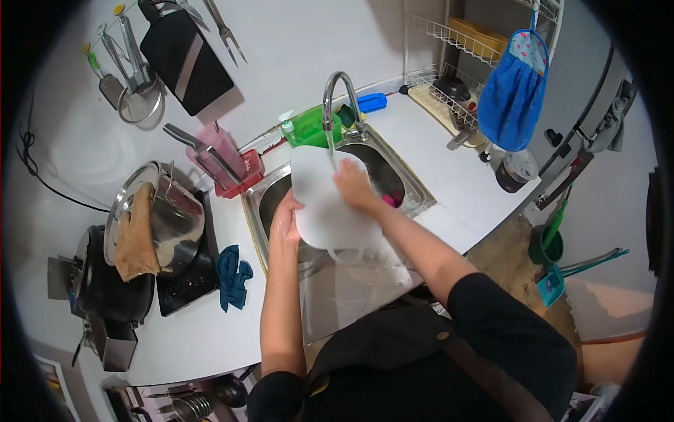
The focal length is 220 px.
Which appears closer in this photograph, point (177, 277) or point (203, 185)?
point (177, 277)

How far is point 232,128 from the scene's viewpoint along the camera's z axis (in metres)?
0.583

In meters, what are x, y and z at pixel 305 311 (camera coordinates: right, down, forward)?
(-0.068, 0.204, 0.468)

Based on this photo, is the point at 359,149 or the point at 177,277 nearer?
the point at 177,277

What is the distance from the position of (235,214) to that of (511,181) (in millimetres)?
819

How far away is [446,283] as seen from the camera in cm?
27.5

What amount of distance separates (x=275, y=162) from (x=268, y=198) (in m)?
0.130

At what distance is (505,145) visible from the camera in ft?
1.270

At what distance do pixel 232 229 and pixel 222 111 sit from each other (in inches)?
13.72

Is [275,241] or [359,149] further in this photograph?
[359,149]

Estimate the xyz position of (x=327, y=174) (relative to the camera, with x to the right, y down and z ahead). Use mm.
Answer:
(-16, -113, 492)

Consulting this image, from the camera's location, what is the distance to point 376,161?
0.664 meters

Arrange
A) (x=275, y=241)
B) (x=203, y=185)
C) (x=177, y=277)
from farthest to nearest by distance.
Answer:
(x=203, y=185)
(x=177, y=277)
(x=275, y=241)

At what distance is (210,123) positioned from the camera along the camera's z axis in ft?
1.602

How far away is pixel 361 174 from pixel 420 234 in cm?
23.6

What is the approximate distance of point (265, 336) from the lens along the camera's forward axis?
1.069 feet

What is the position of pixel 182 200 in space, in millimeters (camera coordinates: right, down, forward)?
(-468, -71, 540)

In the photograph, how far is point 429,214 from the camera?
50.2cm

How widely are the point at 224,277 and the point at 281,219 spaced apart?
0.259 metres

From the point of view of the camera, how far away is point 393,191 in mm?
693

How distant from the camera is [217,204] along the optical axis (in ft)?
2.129

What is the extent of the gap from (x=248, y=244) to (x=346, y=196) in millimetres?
307

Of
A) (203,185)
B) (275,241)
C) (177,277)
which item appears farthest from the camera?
(203,185)
